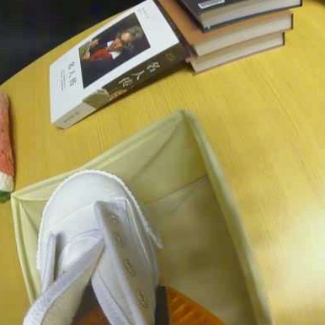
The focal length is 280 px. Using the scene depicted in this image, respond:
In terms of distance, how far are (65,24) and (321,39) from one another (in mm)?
617

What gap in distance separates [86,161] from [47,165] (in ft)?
0.324

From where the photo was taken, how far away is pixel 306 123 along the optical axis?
13.62 inches

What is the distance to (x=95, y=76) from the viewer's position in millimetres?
429

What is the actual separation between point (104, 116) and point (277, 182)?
308 millimetres

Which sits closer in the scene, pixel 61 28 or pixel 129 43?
pixel 129 43

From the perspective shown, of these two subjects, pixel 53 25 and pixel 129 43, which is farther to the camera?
pixel 53 25

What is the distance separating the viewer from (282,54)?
0.390 meters

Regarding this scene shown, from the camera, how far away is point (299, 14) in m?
0.402

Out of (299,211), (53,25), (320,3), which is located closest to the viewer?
(299,211)

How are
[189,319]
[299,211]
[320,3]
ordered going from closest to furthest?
[189,319] < [299,211] < [320,3]

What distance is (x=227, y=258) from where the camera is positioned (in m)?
0.330

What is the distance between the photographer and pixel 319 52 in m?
0.368

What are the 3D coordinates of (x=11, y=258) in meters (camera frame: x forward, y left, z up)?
(0.477, 0.311, -0.222)

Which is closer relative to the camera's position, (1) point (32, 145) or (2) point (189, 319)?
(2) point (189, 319)

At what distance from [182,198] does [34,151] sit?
1.113ft

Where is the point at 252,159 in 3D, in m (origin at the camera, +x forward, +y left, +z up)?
(0.359, -0.122, 0.006)

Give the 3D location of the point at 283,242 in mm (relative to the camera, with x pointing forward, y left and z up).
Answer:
(314, -156, -113)

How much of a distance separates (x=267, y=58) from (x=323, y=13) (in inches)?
7.64

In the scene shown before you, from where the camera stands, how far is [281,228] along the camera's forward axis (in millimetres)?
320

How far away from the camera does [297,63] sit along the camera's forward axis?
14.82 inches

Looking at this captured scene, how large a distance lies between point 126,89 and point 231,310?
40.6 cm

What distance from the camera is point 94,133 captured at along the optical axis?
1.531 feet
